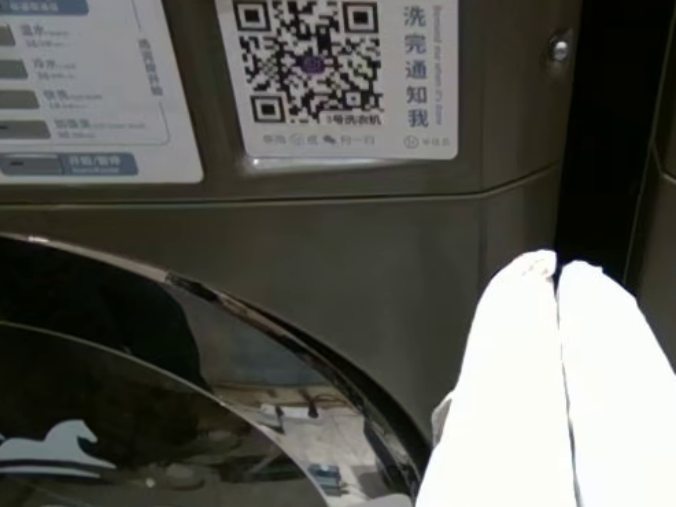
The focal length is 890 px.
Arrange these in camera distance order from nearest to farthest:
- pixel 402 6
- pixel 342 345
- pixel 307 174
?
pixel 402 6 < pixel 307 174 < pixel 342 345

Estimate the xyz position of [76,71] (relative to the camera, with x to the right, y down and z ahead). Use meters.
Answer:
(-0.107, -0.075, 0.409)

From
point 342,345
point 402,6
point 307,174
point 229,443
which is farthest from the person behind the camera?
point 229,443

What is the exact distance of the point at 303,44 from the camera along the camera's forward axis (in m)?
0.40

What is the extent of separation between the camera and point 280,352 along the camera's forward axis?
528mm

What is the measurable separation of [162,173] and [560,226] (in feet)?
0.72

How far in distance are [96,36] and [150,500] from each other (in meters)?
0.36

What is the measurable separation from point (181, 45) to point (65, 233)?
5.00 inches

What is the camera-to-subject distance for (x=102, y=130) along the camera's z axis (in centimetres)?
42.7

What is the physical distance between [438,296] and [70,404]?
0.831 feet

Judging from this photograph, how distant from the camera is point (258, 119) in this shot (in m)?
0.43

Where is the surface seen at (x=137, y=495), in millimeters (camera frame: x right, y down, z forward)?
(-137, 169, 644)

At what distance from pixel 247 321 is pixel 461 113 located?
0.18 metres

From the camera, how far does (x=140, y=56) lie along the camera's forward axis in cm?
40.1

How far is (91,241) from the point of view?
477 mm

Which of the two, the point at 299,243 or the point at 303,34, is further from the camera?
the point at 299,243

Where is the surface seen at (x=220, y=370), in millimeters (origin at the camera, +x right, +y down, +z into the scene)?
(-66, 69, 540)

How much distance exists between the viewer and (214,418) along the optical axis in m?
0.58

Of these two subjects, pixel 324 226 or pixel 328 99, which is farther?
pixel 324 226

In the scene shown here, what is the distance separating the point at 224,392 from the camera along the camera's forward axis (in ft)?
1.80

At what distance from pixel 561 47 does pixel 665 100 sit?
0.205 ft

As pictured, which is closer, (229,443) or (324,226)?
(324,226)

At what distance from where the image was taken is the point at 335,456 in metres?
0.58
